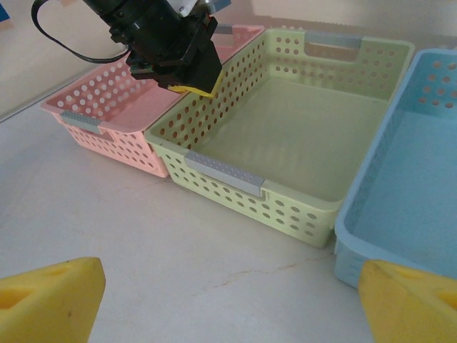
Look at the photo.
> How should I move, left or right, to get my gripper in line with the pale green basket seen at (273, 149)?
right
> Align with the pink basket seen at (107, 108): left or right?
left
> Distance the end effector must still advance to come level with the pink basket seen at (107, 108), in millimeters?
382
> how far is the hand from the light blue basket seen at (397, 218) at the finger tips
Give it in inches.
9.5
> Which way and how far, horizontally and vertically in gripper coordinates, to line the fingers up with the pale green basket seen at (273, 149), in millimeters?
right 56, down 65
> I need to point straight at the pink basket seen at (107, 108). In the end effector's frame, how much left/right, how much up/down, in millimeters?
left 200, down 42
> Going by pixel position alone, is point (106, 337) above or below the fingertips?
below
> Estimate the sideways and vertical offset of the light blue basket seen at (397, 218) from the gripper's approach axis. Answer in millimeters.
right 163, down 90
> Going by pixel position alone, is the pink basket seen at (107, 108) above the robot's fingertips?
yes
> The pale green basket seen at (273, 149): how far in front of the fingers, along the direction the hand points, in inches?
10.5
